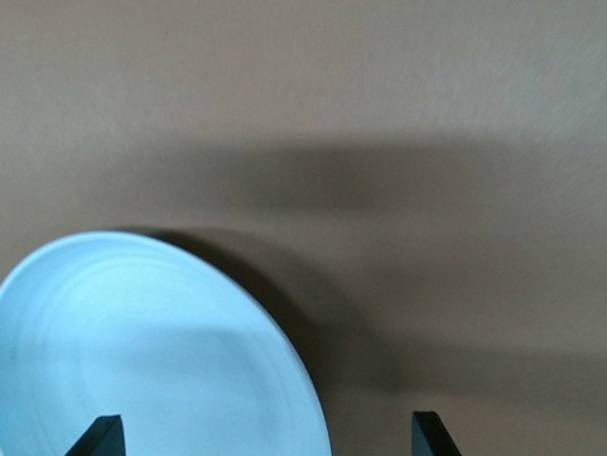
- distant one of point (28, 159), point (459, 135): Point (28, 159)
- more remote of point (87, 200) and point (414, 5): Point (87, 200)
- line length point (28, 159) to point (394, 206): 7.7 in
